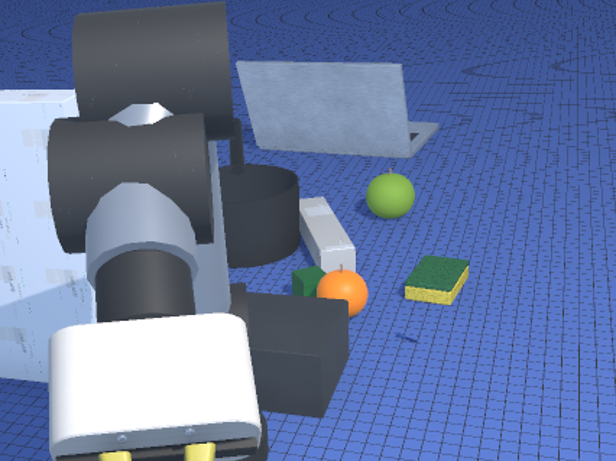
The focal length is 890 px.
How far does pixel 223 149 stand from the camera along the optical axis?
5.728ft

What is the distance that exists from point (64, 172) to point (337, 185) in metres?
1.018

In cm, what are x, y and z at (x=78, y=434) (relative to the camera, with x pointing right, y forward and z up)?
(-11.2, 42.6, -10.0)

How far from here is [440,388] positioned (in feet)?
2.991

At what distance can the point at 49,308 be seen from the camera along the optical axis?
901mm

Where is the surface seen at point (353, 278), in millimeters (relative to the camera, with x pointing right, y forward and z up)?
(52, 1041, -55)

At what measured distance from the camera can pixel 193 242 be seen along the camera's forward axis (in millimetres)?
522

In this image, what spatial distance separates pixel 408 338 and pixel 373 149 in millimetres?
693

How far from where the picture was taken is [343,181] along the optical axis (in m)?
1.531

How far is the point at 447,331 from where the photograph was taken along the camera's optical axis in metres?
1.022

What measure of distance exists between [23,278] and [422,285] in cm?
47.0

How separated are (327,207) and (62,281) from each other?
0.515 metres

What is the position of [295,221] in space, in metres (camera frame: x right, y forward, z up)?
(-0.017, 1.241, 0.012)

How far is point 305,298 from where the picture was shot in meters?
0.954

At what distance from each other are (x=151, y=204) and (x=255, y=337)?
389mm

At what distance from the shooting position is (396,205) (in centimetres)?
132.3

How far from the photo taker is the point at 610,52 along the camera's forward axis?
237.4 cm
